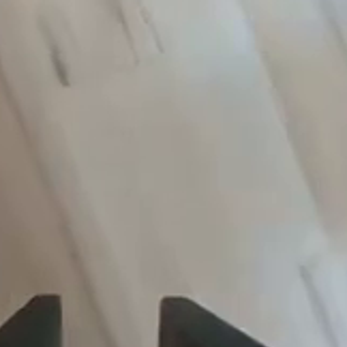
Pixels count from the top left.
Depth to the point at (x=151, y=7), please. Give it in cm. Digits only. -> 17.8
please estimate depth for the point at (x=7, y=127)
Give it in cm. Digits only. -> 13.6
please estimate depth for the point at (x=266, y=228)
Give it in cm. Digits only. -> 19.6
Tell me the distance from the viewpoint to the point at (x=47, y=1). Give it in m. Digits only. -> 0.151
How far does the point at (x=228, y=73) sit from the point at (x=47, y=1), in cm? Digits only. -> 6.3
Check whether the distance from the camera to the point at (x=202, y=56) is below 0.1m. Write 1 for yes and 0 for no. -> 0
